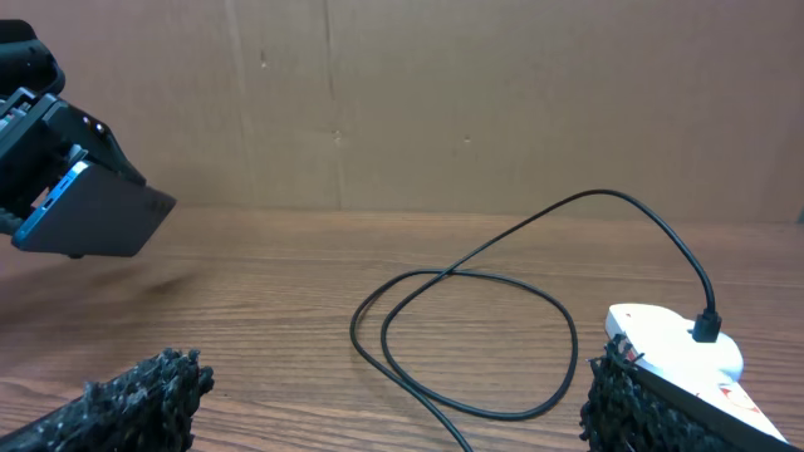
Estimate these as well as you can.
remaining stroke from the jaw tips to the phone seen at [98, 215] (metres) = 0.23
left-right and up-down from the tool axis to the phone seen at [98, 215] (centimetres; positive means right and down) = [-25, 6]
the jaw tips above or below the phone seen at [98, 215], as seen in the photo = below
